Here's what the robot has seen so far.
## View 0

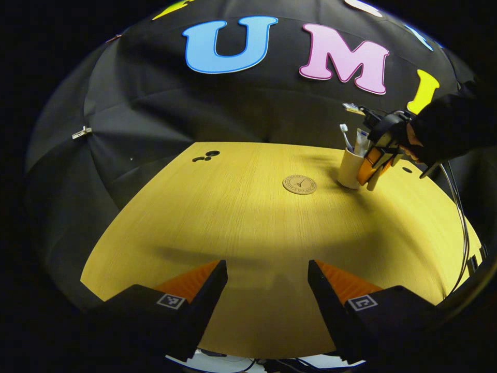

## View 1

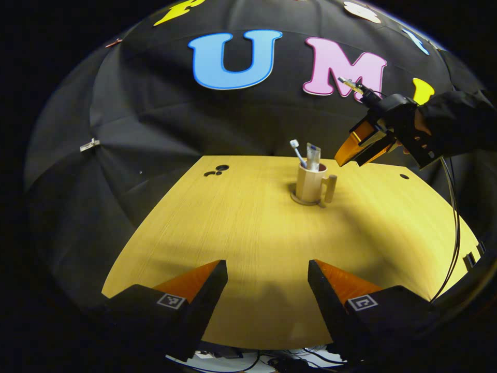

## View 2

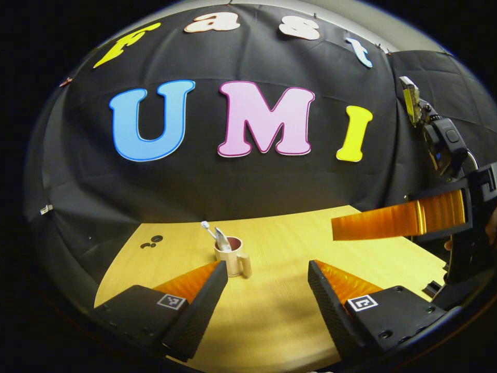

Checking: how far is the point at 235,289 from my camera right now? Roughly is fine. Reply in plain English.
As far as I can tell, the point at 235,289 is 34 centimeters from the camera.
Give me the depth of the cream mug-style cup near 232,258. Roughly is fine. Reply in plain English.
The cream mug-style cup near 232,258 sits 37 centimeters from the camera.
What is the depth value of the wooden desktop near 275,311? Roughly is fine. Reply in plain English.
The wooden desktop near 275,311 is at a depth of 26 centimeters.
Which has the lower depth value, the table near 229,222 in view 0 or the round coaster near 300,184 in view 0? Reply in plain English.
Comparing how far the table near 229,222 in view 0 and the round coaster near 300,184 in view 0 are from the camera, the nearer is the table.
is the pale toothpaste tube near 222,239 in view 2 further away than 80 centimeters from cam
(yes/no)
no
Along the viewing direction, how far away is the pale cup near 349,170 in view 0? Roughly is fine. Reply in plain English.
Along the camera's viewing axis, the pale cup near 349,170 in view 0 is 36 centimeters out.
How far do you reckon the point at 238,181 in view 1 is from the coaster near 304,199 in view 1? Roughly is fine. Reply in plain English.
The distance separating the point at 238,181 in view 1 and the coaster near 304,199 in view 1 is roughly 22 centimeters.
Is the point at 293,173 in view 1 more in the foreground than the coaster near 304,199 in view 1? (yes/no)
no
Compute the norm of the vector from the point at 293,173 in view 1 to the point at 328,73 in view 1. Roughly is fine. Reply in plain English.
The distance separating the point at 293,173 in view 1 and the point at 328,73 in view 1 is roughly 47 centimeters.
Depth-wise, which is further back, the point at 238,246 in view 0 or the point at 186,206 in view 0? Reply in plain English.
As for the point at 238,246 in view 0 and the point at 186,206 in view 0, the farther away is the point at 186,206 in view 0.
